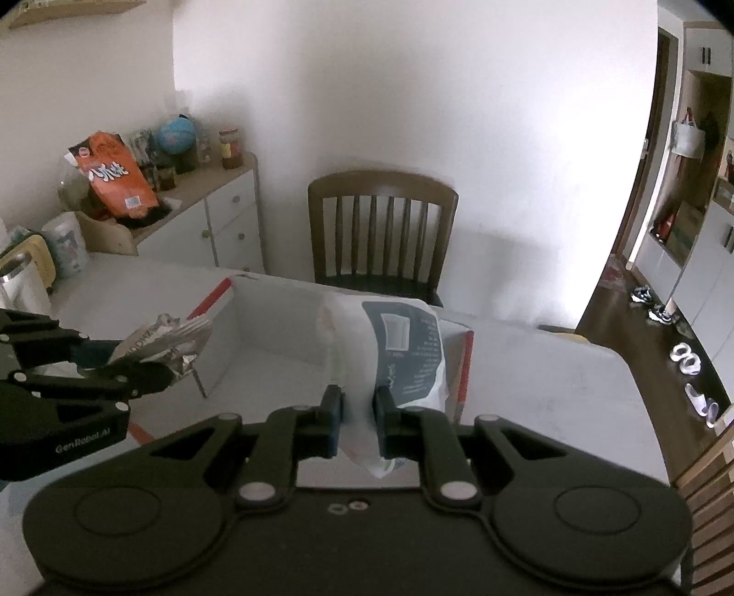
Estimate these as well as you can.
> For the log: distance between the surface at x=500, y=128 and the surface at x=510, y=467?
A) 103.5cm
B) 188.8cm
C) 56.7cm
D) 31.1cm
A) 103.5cm
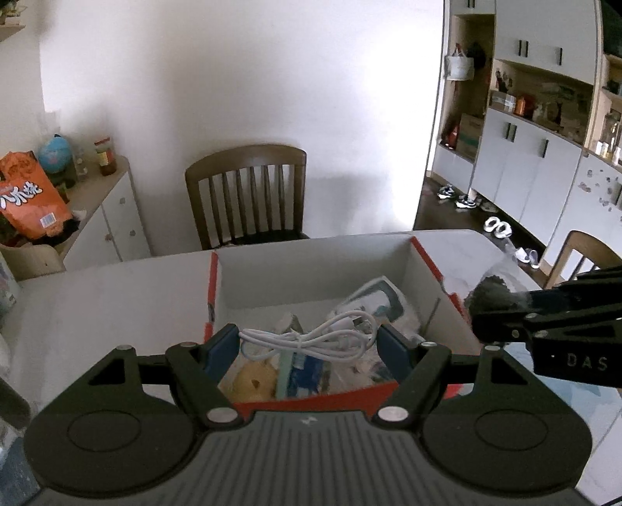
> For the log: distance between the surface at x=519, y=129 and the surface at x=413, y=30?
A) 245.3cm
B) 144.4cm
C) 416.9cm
B) 144.4cm
